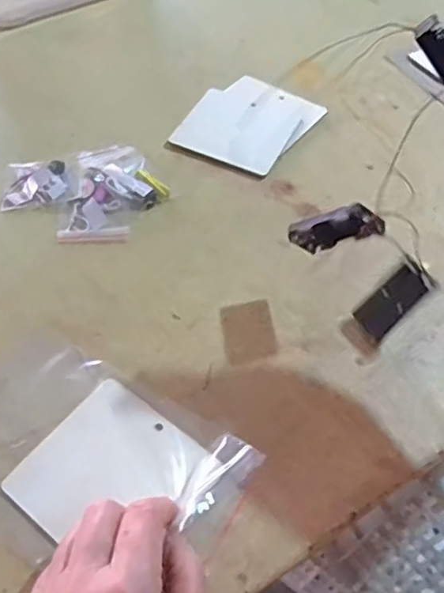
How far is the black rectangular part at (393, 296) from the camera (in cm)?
41.3
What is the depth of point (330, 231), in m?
0.38
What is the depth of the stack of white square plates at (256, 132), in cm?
56.9
